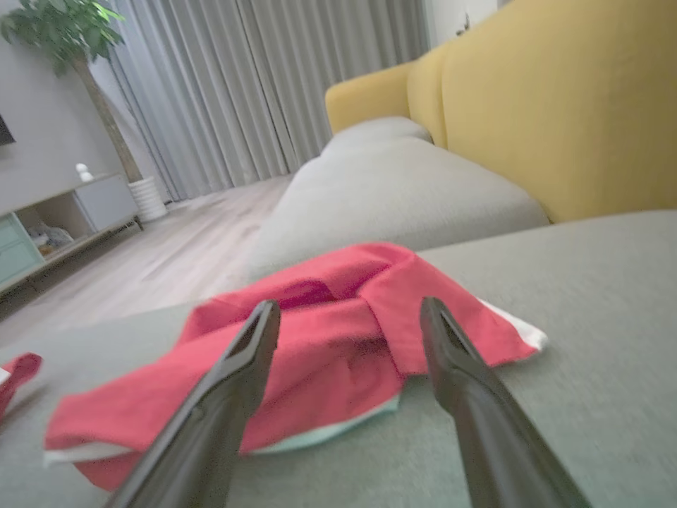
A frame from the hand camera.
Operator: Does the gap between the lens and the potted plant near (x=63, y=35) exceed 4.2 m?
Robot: no
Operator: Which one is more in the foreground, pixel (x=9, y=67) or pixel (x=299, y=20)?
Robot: pixel (x=9, y=67)
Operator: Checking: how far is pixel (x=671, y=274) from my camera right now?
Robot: 0.26 m
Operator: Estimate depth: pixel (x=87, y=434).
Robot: 0.16 m
